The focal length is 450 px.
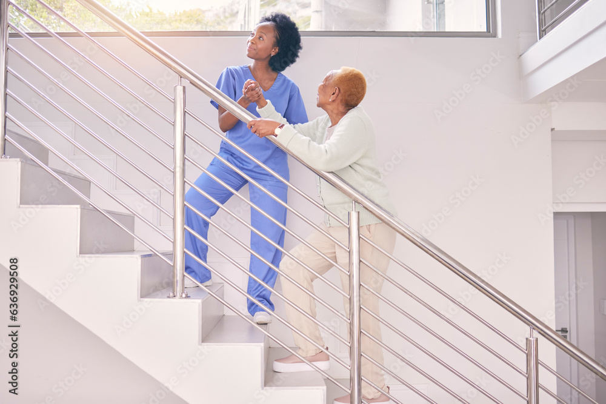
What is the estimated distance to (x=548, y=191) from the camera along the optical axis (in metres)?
2.69

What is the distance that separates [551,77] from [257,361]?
2091 mm

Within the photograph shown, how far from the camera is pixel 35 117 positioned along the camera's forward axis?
263cm

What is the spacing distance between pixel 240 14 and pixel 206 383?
219 centimetres

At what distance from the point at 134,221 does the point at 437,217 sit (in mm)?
1742

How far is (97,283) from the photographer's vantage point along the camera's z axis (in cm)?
145

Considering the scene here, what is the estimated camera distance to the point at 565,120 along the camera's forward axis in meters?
2.71

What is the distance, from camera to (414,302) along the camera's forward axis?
2615 mm

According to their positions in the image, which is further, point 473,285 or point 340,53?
point 340,53

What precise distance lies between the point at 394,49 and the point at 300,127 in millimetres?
1021

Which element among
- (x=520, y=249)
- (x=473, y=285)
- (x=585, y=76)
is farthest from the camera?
(x=520, y=249)

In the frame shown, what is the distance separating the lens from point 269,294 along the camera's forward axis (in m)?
2.17

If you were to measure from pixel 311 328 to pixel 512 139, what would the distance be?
1.78 metres

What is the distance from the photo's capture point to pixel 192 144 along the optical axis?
2.66 meters

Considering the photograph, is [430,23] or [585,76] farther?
[430,23]

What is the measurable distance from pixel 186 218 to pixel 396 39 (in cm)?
163

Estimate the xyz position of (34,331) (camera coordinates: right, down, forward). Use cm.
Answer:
(-143, 69, 241)

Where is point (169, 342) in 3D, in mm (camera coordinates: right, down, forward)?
(-423, 447, 1439)

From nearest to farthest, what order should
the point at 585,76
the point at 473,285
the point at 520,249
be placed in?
the point at 473,285
the point at 585,76
the point at 520,249

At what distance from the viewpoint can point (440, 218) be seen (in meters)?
2.66

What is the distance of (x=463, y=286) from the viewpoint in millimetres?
2619

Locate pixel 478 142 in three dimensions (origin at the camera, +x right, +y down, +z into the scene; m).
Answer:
(1.05, -0.36, 2.70)

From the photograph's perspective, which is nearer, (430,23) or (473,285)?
(473,285)
